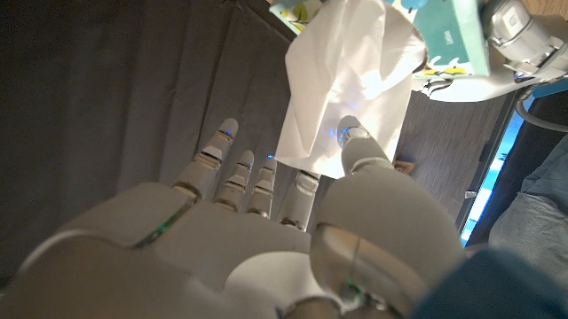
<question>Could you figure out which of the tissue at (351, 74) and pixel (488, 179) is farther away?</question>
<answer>pixel (488, 179)</answer>
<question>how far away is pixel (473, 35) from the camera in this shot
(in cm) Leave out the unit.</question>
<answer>9.7</answer>
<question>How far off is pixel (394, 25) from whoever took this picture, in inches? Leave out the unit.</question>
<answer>4.0</answer>
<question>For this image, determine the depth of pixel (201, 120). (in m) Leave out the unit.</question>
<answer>0.579</answer>
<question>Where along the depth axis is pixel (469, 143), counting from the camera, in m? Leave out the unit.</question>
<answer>1.966</answer>
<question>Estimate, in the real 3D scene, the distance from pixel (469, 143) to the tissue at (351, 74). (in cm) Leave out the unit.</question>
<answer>257.2</answer>
